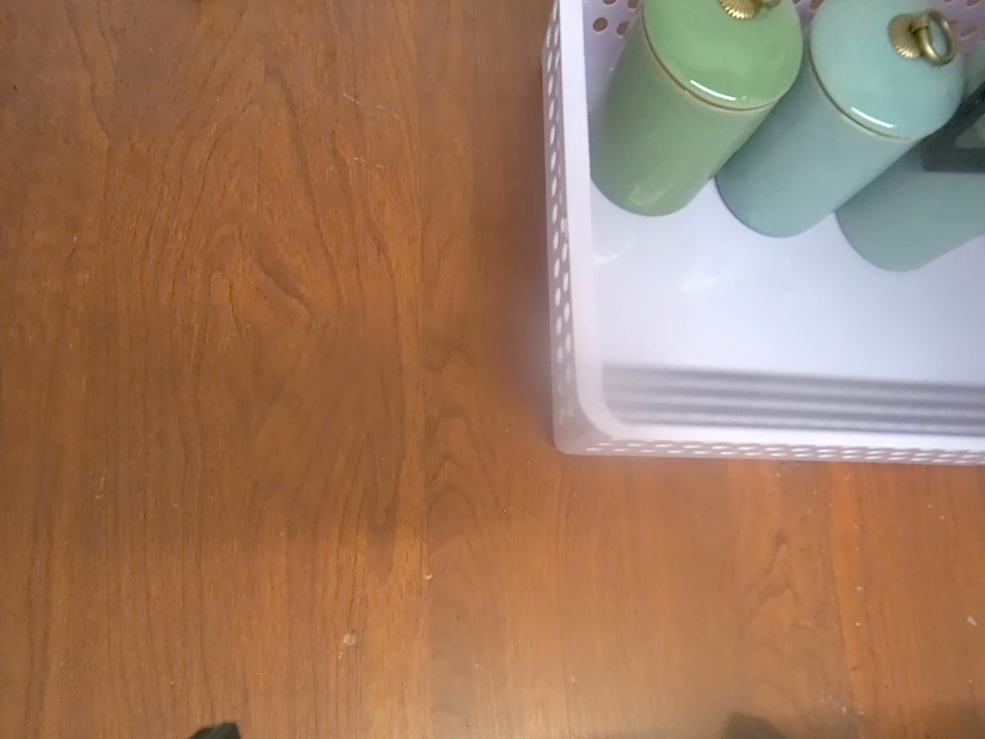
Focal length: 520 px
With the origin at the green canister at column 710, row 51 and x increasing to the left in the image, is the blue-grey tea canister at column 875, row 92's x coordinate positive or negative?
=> Negative
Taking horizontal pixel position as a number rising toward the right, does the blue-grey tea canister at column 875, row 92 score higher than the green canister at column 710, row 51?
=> Yes
